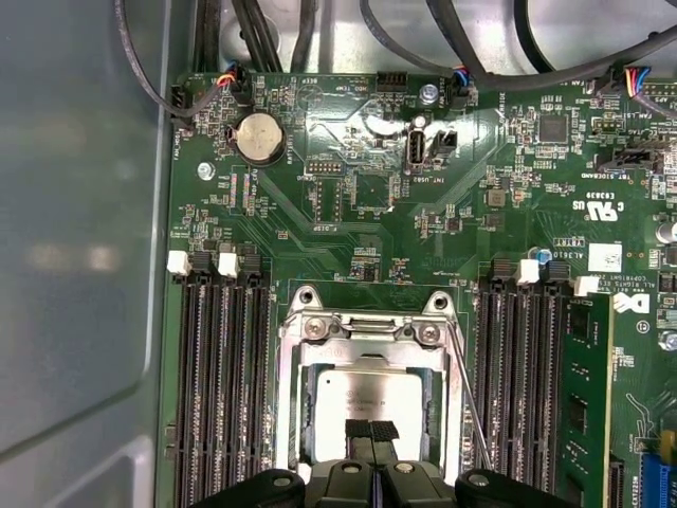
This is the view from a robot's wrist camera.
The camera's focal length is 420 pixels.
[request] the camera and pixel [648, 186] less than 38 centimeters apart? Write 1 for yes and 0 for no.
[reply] 1
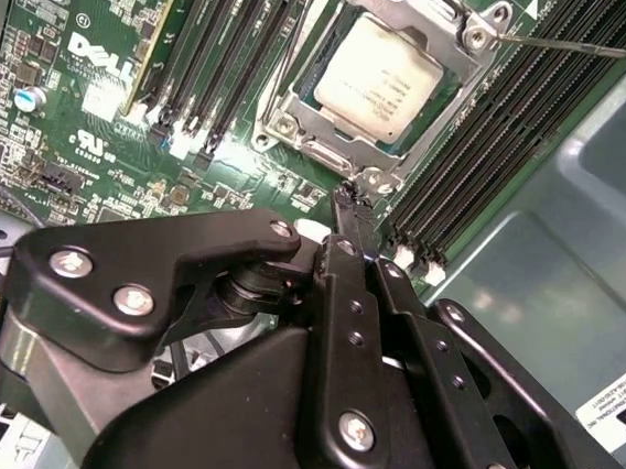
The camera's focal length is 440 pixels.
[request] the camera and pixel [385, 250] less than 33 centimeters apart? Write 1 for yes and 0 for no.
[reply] 1
